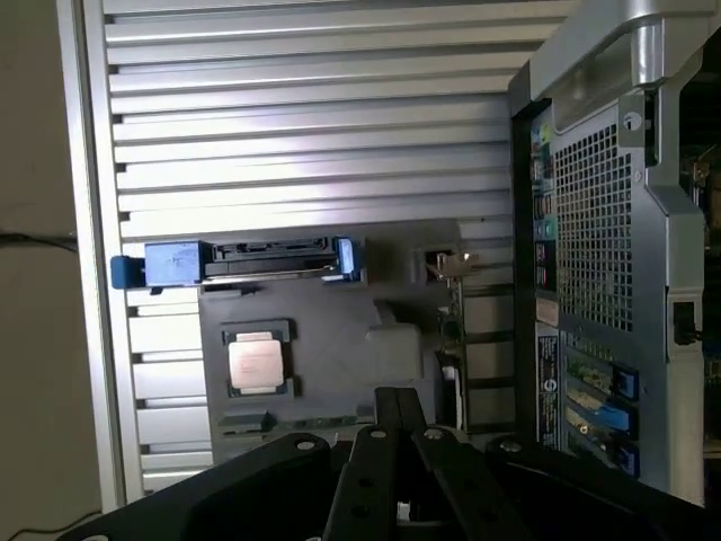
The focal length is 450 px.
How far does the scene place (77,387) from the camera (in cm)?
119.5

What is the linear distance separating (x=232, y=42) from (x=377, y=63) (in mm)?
118

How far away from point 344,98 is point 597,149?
197mm

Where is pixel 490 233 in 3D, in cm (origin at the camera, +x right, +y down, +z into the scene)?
(10.8, -3.5, 36.6)

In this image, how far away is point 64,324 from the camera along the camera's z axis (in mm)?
1186

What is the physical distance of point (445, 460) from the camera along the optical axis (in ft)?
0.31

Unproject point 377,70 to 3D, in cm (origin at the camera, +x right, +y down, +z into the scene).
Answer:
(1.5, -16.6, 35.7)

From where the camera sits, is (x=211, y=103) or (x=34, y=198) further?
(x=34, y=198)

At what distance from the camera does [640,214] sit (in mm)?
213

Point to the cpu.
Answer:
(256, 362)

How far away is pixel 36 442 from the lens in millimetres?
1208

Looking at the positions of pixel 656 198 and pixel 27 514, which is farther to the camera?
pixel 27 514

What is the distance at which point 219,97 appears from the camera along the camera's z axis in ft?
1.17

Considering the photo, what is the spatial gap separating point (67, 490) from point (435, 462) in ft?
4.91

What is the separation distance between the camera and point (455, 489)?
0.08 m

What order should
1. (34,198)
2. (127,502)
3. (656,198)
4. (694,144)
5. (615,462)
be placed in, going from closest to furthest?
(656,198)
(615,462)
(694,144)
(127,502)
(34,198)

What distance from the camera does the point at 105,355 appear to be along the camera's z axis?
0.37m

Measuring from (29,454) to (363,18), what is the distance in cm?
143.5
